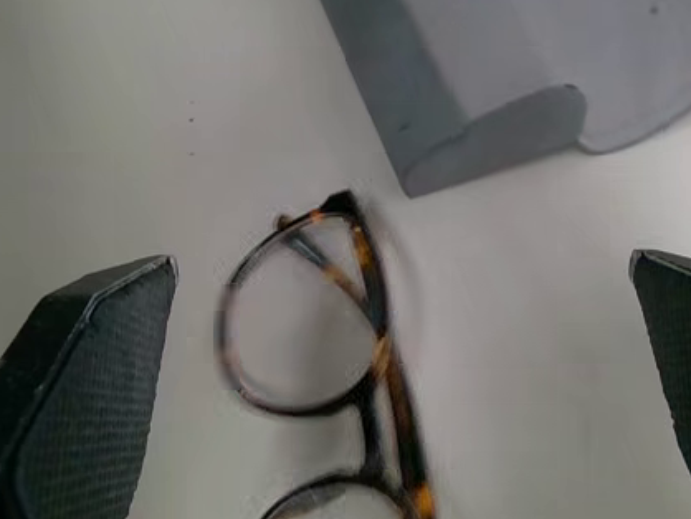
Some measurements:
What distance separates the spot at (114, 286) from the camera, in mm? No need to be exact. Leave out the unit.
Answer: 79
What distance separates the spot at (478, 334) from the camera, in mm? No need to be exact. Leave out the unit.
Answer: 168
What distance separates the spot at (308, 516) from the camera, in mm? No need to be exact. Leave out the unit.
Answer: 151
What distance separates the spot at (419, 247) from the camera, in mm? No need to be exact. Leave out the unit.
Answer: 179
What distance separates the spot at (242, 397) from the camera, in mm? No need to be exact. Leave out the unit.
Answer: 160
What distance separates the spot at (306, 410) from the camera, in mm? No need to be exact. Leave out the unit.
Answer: 160
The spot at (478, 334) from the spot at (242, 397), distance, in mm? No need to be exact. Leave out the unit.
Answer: 61
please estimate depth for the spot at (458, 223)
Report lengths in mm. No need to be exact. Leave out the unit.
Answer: 182
